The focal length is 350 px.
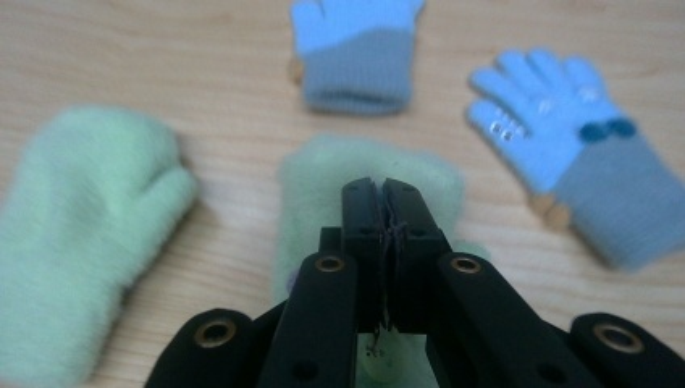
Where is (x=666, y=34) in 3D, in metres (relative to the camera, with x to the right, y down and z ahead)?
(0.214, -0.105, 0.230)

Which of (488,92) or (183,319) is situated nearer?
(183,319)

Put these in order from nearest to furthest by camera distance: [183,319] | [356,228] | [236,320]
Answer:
1. [236,320]
2. [356,228]
3. [183,319]

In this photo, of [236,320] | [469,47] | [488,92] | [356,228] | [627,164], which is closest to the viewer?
[236,320]

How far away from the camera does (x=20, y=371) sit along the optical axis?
113 mm

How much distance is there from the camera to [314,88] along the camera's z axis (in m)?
0.175

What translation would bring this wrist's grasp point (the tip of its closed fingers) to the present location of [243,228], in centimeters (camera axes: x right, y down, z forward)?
(-5.3, 0.7, 4.6)

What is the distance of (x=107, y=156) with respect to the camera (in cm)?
14.5

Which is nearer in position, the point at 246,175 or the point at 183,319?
the point at 183,319

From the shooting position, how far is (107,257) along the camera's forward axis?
0.130 m

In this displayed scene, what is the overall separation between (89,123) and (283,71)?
10.3cm

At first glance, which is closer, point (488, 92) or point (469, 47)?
point (488, 92)

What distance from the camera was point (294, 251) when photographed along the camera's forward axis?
0.144 metres

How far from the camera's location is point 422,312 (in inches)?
3.12

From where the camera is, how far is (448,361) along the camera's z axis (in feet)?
0.224

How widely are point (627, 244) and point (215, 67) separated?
22.4cm

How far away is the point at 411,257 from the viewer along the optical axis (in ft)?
0.255

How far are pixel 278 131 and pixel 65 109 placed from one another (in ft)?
0.393

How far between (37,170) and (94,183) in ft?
0.086

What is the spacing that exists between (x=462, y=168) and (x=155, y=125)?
0.483 feet

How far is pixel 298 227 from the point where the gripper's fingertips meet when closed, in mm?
44

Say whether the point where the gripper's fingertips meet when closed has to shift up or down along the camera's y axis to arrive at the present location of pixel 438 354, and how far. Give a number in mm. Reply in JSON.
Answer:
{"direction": "down", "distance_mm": 25}

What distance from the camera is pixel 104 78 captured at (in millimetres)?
204

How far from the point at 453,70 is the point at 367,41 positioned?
5.5cm

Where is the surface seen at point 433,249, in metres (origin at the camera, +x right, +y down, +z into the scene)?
(0.021, 0.012, 0.078)

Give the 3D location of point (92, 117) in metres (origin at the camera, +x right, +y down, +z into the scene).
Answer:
(-0.109, -0.034, 0.153)

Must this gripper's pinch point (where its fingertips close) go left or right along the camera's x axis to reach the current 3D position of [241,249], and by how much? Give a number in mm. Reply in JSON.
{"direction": "left", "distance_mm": 53}
